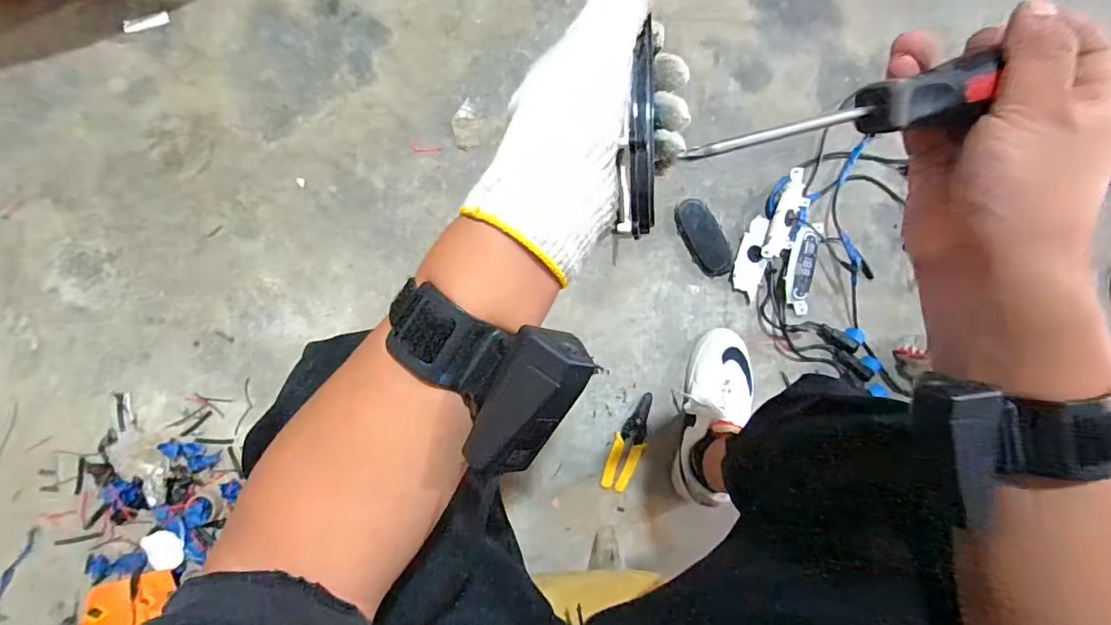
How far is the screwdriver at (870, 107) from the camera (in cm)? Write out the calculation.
Opposite edges: (679, 159), (1003, 60)
Real size across the view ≈ 15.9 cm
Apparent size = √((1003 − 679)² + (159 − 60)²) = 339 px
Focal length ≈ 480 px
Depth = focal length × real size / apparent size = 480 × 15.9 / 339 = 22.5 cm
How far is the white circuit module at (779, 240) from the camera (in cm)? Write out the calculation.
Opposite edges: (795, 167), (804, 315)
Real size across the view ≈ 25.3 cm
Apparent size = √((804 − 795)² + (315 − 167)²) = 148 px
Depth = focal length × real size / apparent size = 480 × 25.3 / 148 = 82.1 cm
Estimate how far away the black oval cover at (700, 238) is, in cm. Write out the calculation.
Opposite edges: (683, 200), (723, 275)
Real size across the view ≈ 14.5 cm
Apparent size = √((723 − 683)² + (275 − 200)²) = 85 px
Depth = focal length × real size / apparent size = 480 × 14.5 / 85 = 81.9 cm
